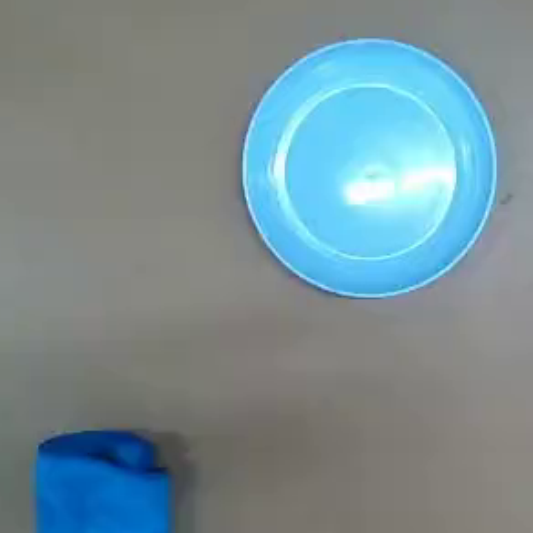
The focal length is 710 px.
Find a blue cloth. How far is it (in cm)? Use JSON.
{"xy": [103, 486], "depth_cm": 57.0}
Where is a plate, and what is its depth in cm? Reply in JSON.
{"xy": [371, 139], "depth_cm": 56.2}
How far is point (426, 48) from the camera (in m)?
0.560
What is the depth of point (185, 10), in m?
0.555
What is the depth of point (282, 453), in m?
0.602
